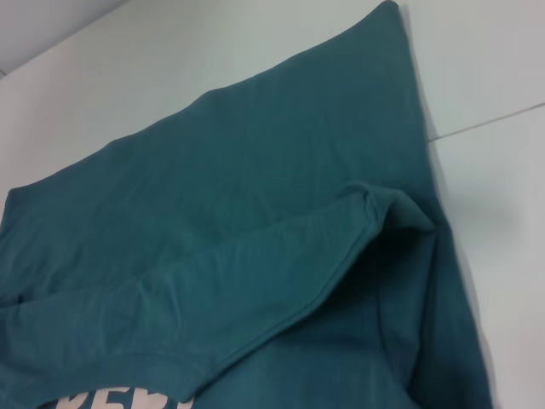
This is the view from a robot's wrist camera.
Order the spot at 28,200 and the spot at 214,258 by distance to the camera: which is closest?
spot at 214,258

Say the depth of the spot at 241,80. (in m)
0.548

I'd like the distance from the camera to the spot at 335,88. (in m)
0.445

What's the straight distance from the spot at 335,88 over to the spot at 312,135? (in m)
0.053

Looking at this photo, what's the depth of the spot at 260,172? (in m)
0.431

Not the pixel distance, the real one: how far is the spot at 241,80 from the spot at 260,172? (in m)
0.160

